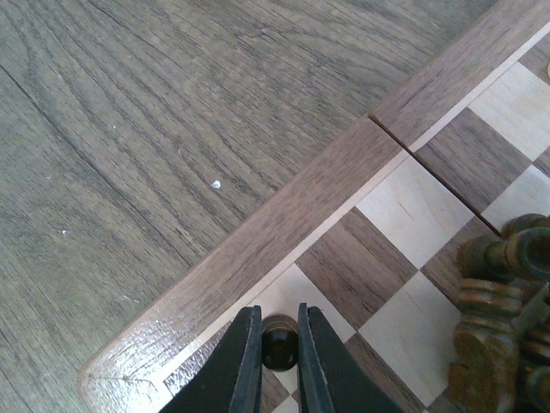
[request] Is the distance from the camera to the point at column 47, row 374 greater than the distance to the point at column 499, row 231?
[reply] Yes
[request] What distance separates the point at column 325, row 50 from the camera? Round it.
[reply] Approx. 7 inches
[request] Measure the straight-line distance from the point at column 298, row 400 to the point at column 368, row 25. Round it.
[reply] Approx. 7 inches
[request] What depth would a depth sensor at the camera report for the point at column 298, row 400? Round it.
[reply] Approx. 4 inches
